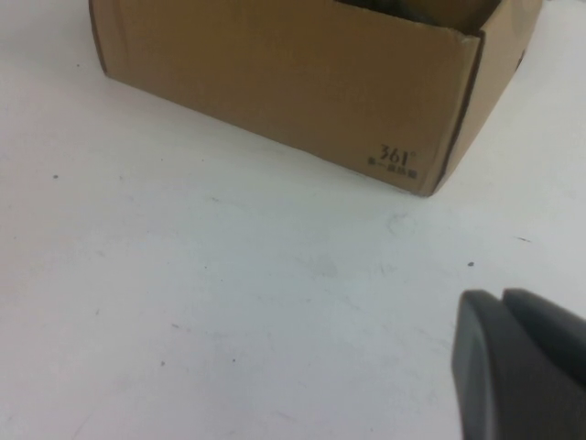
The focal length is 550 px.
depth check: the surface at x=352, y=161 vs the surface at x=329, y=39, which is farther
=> The surface at x=352, y=161
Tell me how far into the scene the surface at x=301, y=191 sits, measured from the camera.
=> 41.4 centimeters
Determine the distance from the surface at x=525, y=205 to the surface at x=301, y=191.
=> 16.5 centimeters
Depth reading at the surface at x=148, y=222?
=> 38.5 centimeters
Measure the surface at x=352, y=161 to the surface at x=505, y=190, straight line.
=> 11.8 centimeters
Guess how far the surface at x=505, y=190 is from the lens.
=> 42.2 centimeters
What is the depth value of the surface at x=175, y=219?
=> 38.8 centimeters
